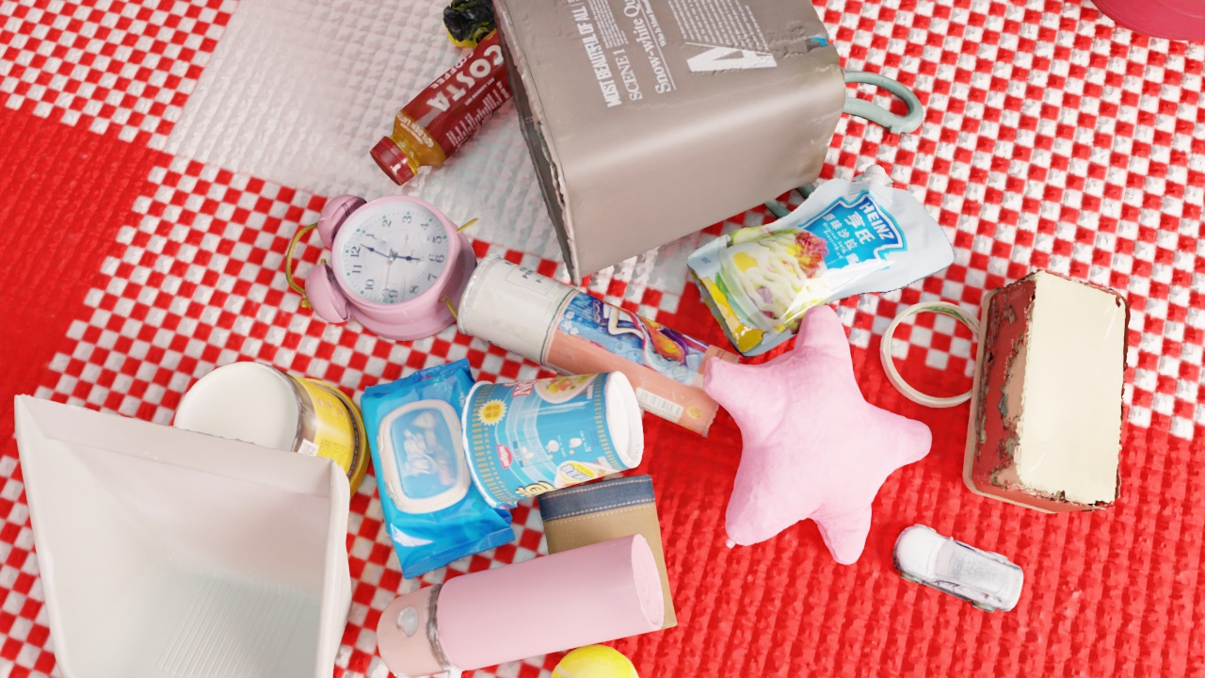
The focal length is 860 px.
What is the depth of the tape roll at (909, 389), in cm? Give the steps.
Edges: (929, 301), (929, 407)
Physical size ≈ 8.4 cm
Apparent size = 407 − 301 = 106 px
Distance = focal length × physical size / apparent size = 860 × 8.4 / 106 = 68.2 cm
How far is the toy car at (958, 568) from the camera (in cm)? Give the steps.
Edges: (894, 544), (1020, 592)
Physical size ≈ 9.8 cm
Apparent size = √((1020 − 894)² + (592 − 544)²) = 135 px
Distance = focal length × physical size / apparent size = 860 × 9.8 / 135 = 62.4 cm
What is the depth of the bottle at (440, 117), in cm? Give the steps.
Edges: (378, 166), (503, 54)
Physical size ≈ 14.7 cm
Apparent size = √((503 − 378)² + (166 − 54)²) = 168 px
Distance = focal length × physical size / apparent size = 860 × 14.7 / 168 = 75.2 cm
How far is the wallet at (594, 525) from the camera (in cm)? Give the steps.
Edges: (636, 475), (663, 628)
Physical size ≈ 11.7 cm
Apparent size = √((663 − 636)² + (628 − 475)²) = 155 px
Distance = focal length × physical size / apparent size = 860 × 11.7 / 155 = 64.9 cm
